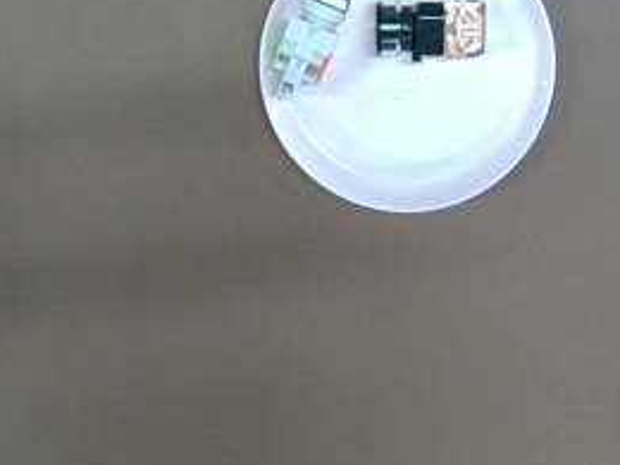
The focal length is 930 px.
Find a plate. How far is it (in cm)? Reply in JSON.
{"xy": [404, 134], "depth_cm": 60.2}
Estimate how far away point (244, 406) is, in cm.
64.1
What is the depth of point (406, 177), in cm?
60.5
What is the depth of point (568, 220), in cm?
61.0
